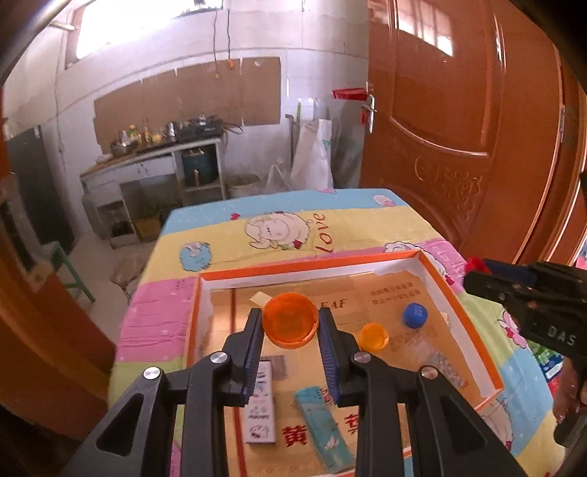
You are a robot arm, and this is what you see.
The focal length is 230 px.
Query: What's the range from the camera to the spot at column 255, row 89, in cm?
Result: ~151.1 centimetres.
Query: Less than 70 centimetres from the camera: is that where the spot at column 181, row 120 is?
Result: No.
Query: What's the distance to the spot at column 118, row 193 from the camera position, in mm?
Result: ~1304 millimetres.
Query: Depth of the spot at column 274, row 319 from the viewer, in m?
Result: ~0.116 metres.
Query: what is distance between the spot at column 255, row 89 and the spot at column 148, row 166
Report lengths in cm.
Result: ~108.0 centimetres.
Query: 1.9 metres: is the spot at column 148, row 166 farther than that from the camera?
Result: No.
